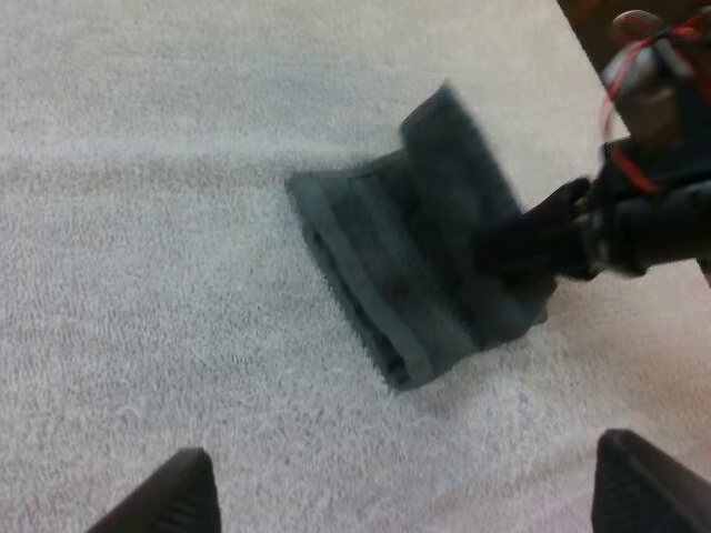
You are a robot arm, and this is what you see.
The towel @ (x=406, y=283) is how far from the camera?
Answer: 433 millimetres
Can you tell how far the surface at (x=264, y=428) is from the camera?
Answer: 354 millimetres
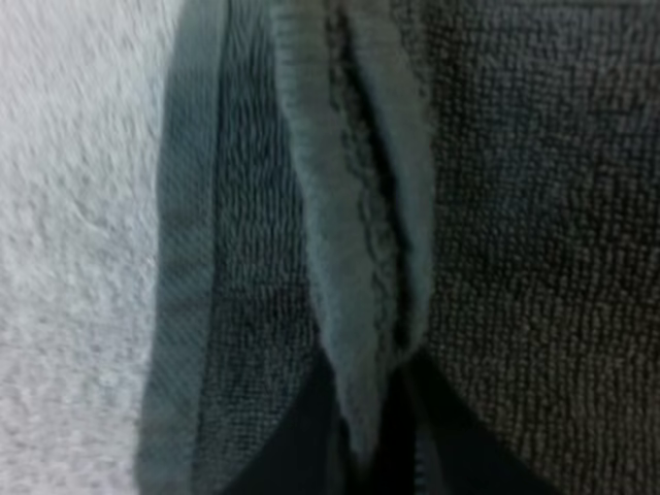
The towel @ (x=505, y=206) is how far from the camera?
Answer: 137 millimetres
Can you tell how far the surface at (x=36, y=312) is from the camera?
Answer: 195 millimetres
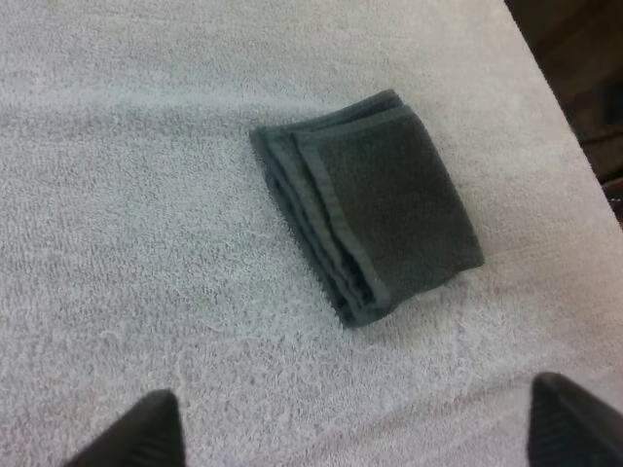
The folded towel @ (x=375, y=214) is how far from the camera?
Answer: 417 millimetres
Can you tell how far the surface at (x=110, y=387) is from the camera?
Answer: 303 millimetres
